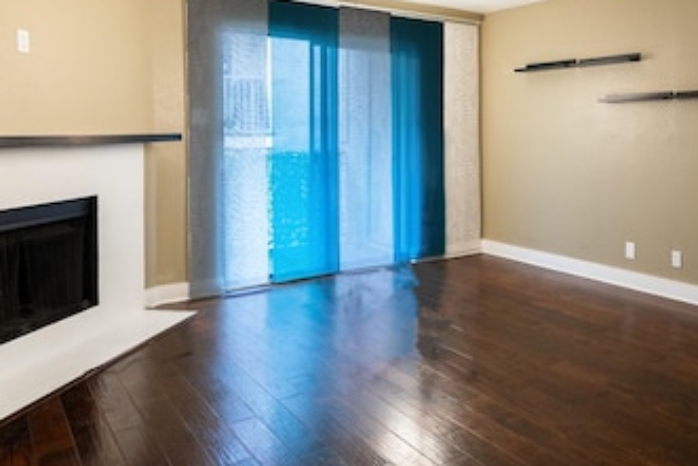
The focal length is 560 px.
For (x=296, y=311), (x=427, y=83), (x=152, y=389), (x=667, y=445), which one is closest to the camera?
(x=667, y=445)

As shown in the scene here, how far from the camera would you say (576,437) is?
234 cm

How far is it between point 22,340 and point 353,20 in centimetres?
326

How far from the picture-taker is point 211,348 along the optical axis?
3.62 metres

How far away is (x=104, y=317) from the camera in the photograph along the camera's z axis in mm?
3995

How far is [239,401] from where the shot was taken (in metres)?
2.93

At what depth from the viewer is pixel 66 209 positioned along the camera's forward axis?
3.69 m

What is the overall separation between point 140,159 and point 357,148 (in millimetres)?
1745

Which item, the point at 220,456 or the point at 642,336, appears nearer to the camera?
the point at 220,456

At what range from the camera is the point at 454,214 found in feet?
18.7

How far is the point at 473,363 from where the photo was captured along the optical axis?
3.13m

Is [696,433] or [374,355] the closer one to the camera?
[696,433]

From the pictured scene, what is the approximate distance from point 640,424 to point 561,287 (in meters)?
2.17

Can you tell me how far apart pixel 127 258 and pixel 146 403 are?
1387mm

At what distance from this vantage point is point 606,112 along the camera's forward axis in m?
4.31

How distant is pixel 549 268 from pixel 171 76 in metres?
3.59

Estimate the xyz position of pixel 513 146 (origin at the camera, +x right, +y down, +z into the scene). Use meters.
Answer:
(1.67, -0.87, 5.35)

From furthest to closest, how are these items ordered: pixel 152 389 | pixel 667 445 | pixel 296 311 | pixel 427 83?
pixel 427 83 > pixel 296 311 > pixel 152 389 > pixel 667 445

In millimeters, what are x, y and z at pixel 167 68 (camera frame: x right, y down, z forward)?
(-1282, -1233, 4287)

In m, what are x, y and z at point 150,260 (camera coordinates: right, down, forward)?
(-1.37, 0.16, 4.45)

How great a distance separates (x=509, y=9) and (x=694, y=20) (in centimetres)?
200

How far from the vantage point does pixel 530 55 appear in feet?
16.3

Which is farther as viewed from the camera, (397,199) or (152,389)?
(397,199)
